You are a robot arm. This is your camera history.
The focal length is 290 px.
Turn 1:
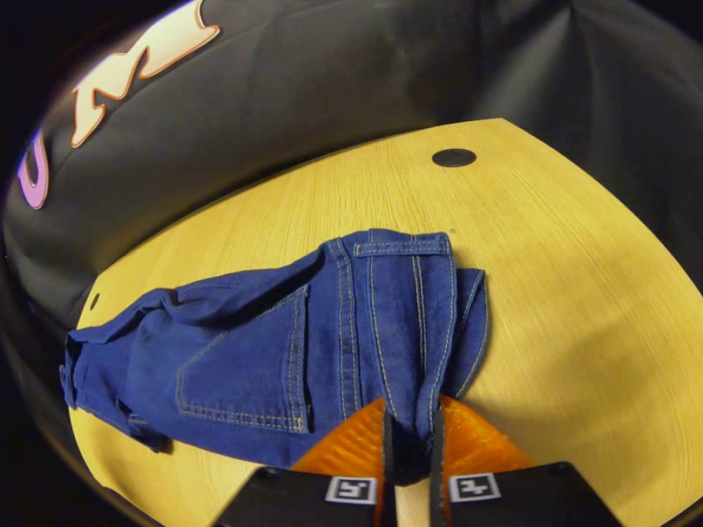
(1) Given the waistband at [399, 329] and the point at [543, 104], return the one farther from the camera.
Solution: The point at [543, 104]
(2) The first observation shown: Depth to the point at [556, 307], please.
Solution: 0.147m
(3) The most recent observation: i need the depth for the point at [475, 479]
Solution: 0.050m
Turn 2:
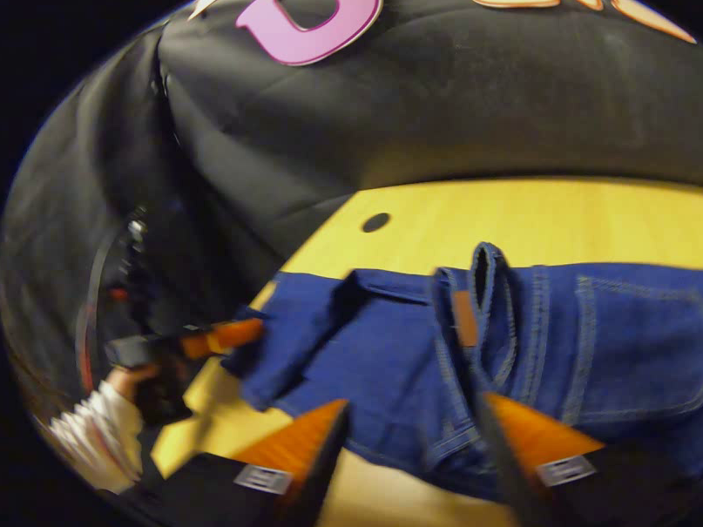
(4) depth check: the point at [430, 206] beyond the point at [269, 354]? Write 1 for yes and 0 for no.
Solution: 1
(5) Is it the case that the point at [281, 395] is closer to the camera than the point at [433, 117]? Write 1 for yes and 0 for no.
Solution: 1
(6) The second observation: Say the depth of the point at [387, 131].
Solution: 0.411m
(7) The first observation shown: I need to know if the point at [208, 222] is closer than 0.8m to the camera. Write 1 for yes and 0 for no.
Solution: 1
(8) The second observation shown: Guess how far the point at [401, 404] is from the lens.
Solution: 0.184m
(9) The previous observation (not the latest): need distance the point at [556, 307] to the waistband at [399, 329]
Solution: 0.109m
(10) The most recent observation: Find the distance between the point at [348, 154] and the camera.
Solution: 0.485m
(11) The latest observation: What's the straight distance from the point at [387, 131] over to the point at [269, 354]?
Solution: 0.403m
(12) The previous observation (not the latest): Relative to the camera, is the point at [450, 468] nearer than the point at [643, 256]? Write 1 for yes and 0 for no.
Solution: 1
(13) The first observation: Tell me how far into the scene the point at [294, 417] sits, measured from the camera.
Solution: 0.133m
